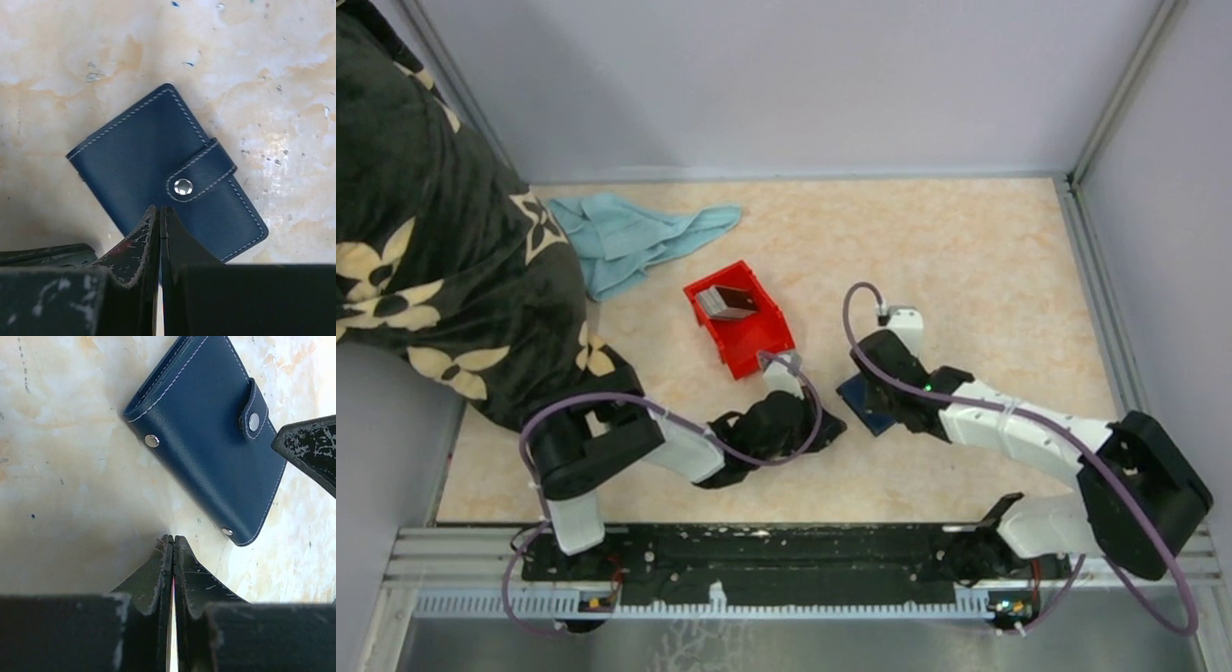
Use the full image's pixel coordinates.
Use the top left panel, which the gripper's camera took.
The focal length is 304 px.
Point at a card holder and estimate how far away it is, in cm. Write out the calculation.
Location: (167, 176)
Edge pixels: (118, 229), (225, 152)
Size in the image = √((225 - 118)² + (229 - 152)²) = 132 px
True size ≈ 7.9 cm
Distance = focal length × true size / size in the image = 304 × 7.9 / 132 = 18.2 cm
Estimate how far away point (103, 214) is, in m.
0.197
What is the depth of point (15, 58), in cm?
18.5
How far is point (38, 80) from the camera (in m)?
0.186
